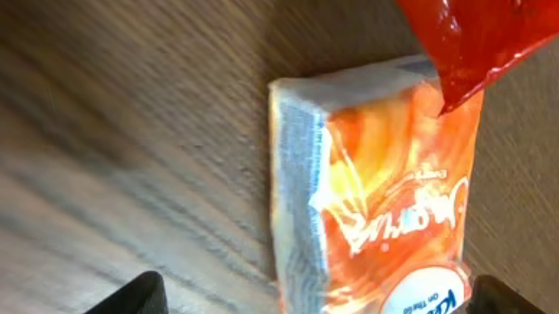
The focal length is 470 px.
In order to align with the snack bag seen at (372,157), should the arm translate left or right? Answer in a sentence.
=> The side of the gripper that the snack bag seen at (372,157) is on is the right.
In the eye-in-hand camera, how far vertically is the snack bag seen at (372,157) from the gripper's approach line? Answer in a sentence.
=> The gripper-frame vertical offset from the gripper line to the snack bag seen at (372,157) comes out to 22 millimetres up.
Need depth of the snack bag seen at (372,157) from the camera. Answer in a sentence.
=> The image puts the snack bag seen at (372,157) at a depth of 103 millimetres.
